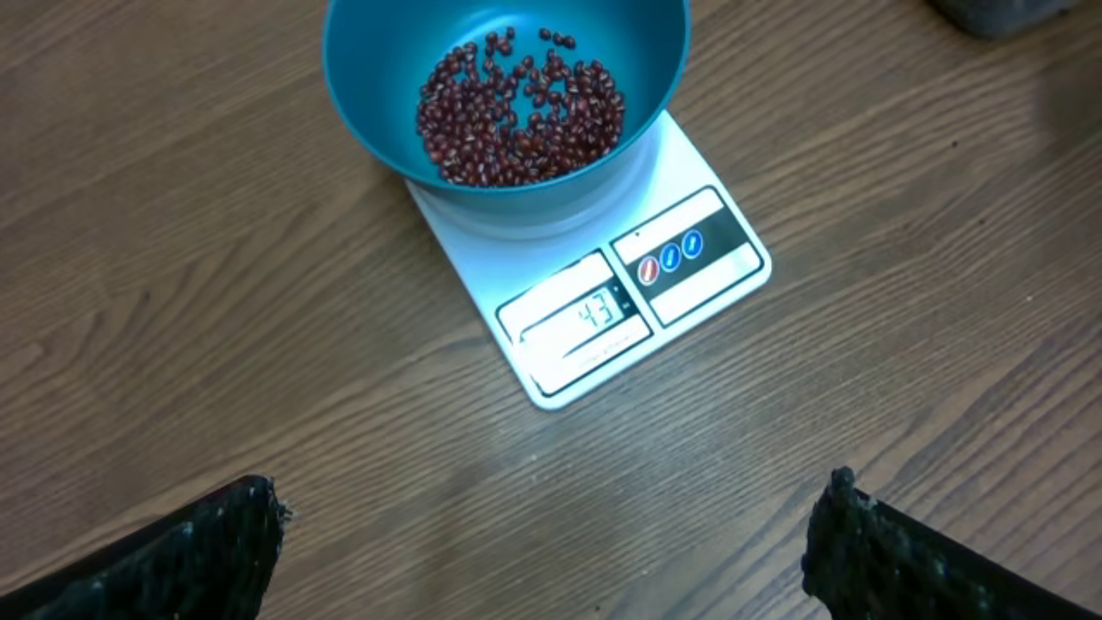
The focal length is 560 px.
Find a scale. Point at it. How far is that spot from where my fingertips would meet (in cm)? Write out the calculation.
Where the fingertips would meet: pixel (547, 509), depth: about 9.5 cm
Scale: pixel (594, 281), depth: about 30.6 cm
Forward = object depth - fingertip depth = 30.6 - 9.5 = 21.1 cm
Right of the fingertips: about 2.4 cm
Down from the fingertips: about -5.0 cm
Distance = sqrt(forward^2 + right^2 + down^2) = sqrt(21.1^2 + 2.4^2 + (-5.0)^2) = 21.8 cm
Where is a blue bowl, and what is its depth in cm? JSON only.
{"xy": [391, 37], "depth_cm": 29.3}
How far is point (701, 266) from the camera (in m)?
0.307
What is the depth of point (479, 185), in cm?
29.4
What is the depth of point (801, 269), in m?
0.321
